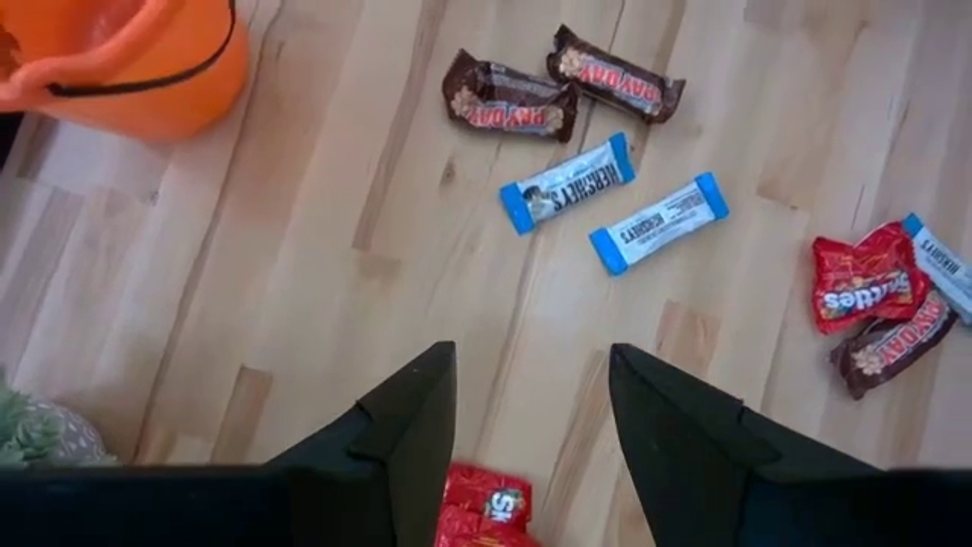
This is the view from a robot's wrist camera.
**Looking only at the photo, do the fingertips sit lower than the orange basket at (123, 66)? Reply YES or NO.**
YES.

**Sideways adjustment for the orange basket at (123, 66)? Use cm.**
Should be 16.2 cm to the left.

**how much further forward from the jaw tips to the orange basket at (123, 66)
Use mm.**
122 mm ahead.

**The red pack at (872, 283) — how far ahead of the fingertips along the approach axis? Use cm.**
21.9 cm along the approach axis.

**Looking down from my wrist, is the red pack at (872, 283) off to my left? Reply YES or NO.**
NO.

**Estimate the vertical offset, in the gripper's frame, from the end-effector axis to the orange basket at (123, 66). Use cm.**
The gripper should go 6.9 cm up.

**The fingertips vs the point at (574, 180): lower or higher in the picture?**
In the picture, the fingertips appear lower than the point at (574, 180).

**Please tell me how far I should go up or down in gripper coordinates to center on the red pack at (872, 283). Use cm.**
Go 6.2 cm down.

